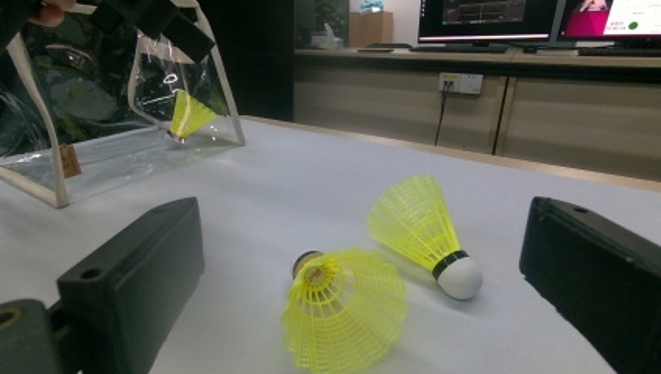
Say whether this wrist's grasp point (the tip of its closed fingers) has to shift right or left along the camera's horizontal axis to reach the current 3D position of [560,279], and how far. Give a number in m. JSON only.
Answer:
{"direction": "right", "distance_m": 0.040}

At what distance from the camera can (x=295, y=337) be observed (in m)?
0.162

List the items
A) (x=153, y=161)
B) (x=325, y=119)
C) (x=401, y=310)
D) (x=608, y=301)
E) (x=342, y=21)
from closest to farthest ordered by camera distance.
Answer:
(x=608, y=301)
(x=401, y=310)
(x=153, y=161)
(x=325, y=119)
(x=342, y=21)

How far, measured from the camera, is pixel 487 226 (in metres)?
0.294

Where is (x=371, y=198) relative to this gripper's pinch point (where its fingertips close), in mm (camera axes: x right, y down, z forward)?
(34, 6, 233)

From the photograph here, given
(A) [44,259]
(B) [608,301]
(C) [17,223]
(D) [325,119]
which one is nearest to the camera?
(B) [608,301]

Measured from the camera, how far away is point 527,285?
0.734ft

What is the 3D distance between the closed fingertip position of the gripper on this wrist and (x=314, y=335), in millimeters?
103

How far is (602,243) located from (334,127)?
5.293ft

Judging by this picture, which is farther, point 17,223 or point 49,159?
point 49,159

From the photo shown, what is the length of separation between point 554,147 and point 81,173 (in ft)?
4.452

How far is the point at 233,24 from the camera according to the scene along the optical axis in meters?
1.198

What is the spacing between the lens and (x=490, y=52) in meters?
1.225

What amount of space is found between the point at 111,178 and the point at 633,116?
1.396 meters

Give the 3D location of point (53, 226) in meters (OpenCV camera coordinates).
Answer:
(-0.245, 0.036, 0.298)

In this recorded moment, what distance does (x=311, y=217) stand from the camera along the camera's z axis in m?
0.311

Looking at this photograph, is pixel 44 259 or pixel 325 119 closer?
pixel 44 259

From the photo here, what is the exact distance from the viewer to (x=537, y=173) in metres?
0.402

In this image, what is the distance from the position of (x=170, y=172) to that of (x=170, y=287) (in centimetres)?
39.3

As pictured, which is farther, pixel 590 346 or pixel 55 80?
pixel 55 80

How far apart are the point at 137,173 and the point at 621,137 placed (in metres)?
1.369

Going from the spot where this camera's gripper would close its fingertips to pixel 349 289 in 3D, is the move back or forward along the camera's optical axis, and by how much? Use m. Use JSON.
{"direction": "forward", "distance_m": 0.093}

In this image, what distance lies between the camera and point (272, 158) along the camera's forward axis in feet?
1.508

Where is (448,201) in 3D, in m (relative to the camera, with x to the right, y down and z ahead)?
(0.119, 0.015, 0.340)

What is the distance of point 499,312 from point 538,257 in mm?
150

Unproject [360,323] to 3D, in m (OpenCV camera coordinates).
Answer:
(0.017, 0.076, 0.189)

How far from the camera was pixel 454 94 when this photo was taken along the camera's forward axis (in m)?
1.303
